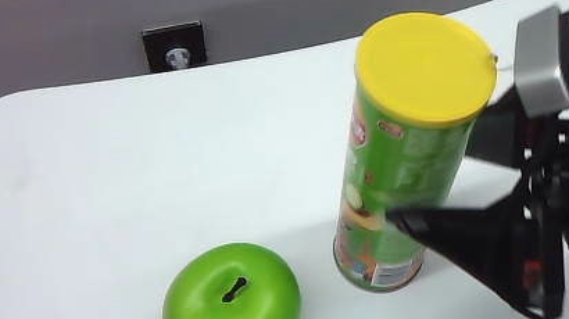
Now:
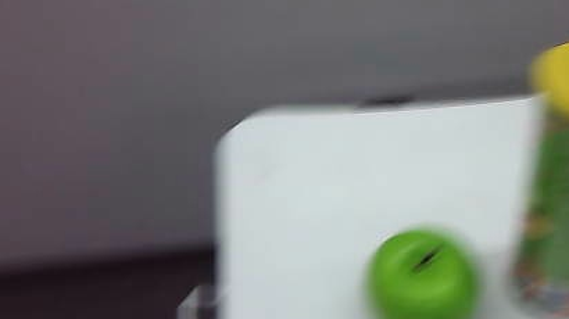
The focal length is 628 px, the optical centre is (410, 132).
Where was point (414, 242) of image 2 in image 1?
[219, 266]
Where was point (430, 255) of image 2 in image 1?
[242, 281]
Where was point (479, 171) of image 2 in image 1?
[292, 140]
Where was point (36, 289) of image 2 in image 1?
out of view
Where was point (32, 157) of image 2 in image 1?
out of view
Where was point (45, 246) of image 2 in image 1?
out of view
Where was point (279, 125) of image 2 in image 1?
[33, 108]
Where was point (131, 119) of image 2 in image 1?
out of view
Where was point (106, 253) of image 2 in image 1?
out of view
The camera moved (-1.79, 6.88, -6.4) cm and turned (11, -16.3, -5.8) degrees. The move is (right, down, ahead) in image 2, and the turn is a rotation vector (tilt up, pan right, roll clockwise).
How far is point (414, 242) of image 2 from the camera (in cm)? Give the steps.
Match in image 1: (219, 266)
Lens distortion: small
Without the rotation = (219, 266) rotated by (-11, 16.3, 5.8) degrees = (379, 378)
Shift in y = 378 - 242 = 136 px
Pixels from centre = 378 - 132 = 246 px
Depth = (focal length * move down - pixels from centre * move ahead) / shift = (628 * 6.88 - 246 * (-6.4)) / 136 = (4320.64 - (-1574.4)) / 136 = 5895.04 / 136 = 43.3 cm
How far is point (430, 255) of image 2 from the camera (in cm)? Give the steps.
Match in image 1: (242, 281)
Lens distortion: small
Without the rotation = (242, 281) rotated by (-11, 16.3, 5.8) degrees = (399, 398)
Shift in y = 398 - 255 = 143 px
Pixels from centre = 398 - 132 = 266 px
Depth = (focal length * move down - pixels from centre * move ahead) / shift = (628 * 6.88 - 266 * (-6.4)) / 143 = (4320.64 - (-1702.4)) / 143 = 6023.04 / 143 = 42.1 cm
